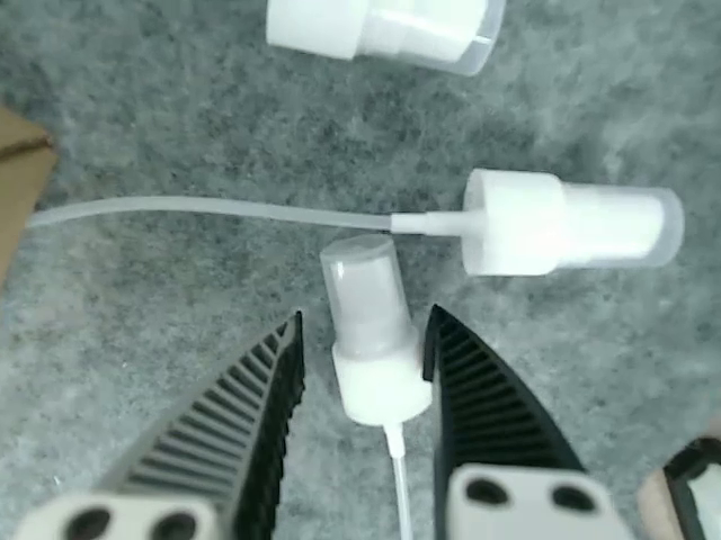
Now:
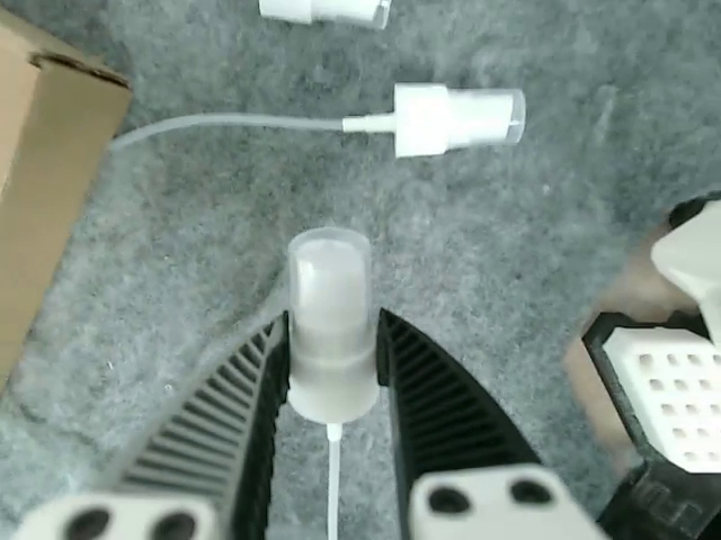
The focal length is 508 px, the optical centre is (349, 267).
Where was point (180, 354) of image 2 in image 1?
hidden
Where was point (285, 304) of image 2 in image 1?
hidden
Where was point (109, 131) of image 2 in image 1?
[27, 211]
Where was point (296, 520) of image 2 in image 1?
out of view
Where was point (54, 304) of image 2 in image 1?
out of view
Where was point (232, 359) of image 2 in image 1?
on the gripper
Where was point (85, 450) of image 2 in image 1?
out of view
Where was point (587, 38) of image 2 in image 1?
out of view
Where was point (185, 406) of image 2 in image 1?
on the gripper
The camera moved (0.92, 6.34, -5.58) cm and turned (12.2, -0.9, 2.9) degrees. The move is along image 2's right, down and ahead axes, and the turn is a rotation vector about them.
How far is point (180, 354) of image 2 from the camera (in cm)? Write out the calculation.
In image 1: hidden, so can't triangulate
Depth by eye: about 19.0 cm
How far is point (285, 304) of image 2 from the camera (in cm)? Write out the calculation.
In image 1: hidden, so can't triangulate
Depth by eye: about 19.0 cm
